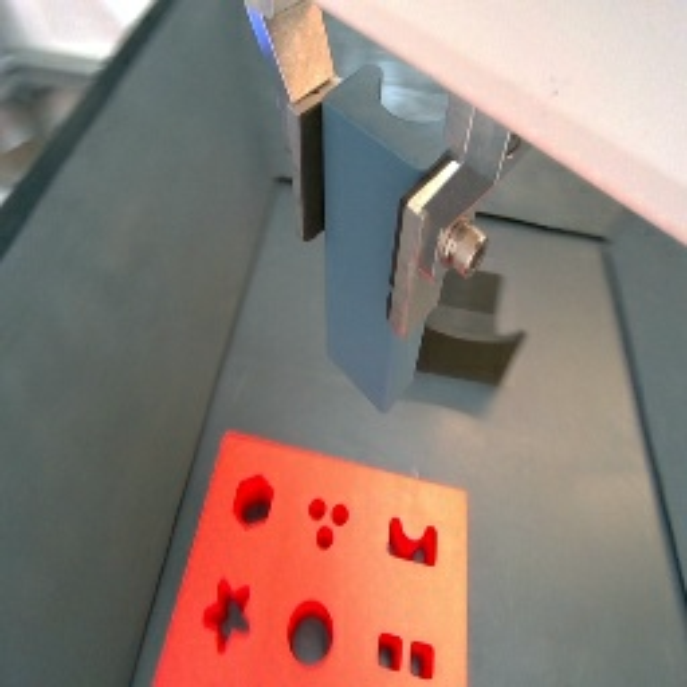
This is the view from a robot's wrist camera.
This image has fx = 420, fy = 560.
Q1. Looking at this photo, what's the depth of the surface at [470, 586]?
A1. The surface at [470, 586] sits about 0.40 metres away.

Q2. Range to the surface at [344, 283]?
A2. Estimated at 0.17 metres.

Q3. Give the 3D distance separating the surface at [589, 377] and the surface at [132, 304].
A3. 0.52 metres or so.

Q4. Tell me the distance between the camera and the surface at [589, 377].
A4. It's 0.51 metres away.

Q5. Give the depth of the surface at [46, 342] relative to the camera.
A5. 0.35 metres, roughly.

